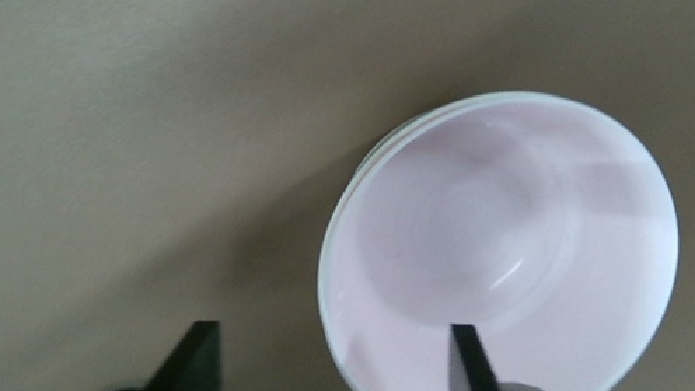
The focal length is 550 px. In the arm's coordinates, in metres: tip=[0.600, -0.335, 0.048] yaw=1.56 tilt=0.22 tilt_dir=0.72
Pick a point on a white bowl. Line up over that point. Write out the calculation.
White bowl: pixel (512, 215)
Spot straight below the gripper: (329, 314)
Error right in the image ≈ 0.079 m
Error up in the image ≈ 0.014 m
Image right, in the arm's axes = (cos(yaw), sin(yaw)) = (cos(1.56), sin(1.56)) = (0.011, 1.000)
Image up, in the arm's axes = (-sin(yaw), cos(yaw)) = (-1.000, 0.011)
Move = error right · image right + error up · image up = 0.079 · (0.011, 1.000) + 0.014 · (-1.000, 0.011) = (-0.013, 0.079) m
Goal = tip + move = (0.600, -0.335) + (-0.013, 0.079) = (0.587, -0.256) m
Distance to move = √((-0.013)² + 0.079²) = 0.080 m
Lined up before moving (within 0.02 m)? 0.080 ≥ 0.02, so no
